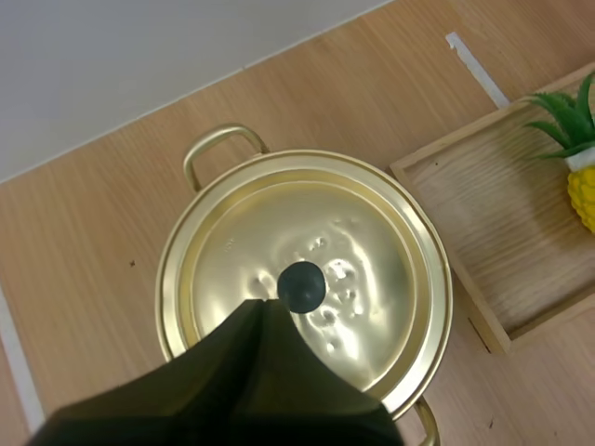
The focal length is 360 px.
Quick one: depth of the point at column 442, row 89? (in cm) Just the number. 32
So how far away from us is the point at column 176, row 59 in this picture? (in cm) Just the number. 28
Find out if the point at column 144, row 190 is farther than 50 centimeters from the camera no
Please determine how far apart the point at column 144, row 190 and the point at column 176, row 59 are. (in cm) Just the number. 11
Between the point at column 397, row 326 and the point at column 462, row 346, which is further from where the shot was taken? point at column 462, row 346
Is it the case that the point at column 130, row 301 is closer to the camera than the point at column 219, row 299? no
